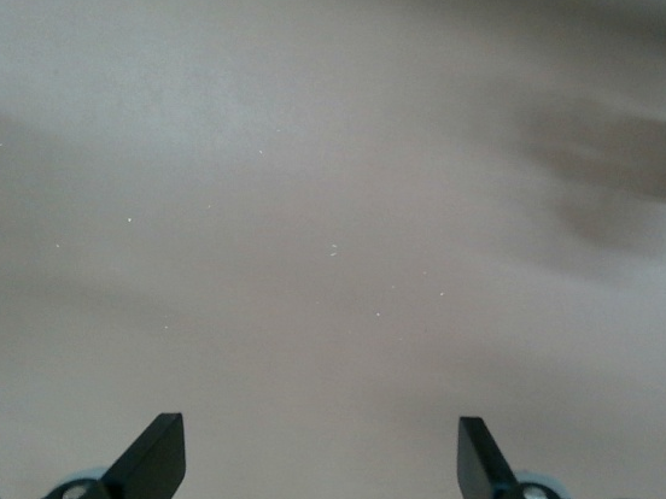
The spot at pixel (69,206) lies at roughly 61.8 centimetres from the camera.
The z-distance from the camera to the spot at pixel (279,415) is 62.4 centimetres.
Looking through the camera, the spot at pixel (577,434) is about 59.7 centimetres away.
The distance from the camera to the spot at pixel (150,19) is 58.8 centimetres.
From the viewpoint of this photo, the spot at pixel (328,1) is 57.1 centimetres away.
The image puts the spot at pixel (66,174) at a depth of 61.4 centimetres.
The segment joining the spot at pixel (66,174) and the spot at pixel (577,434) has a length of 74.9 centimetres.
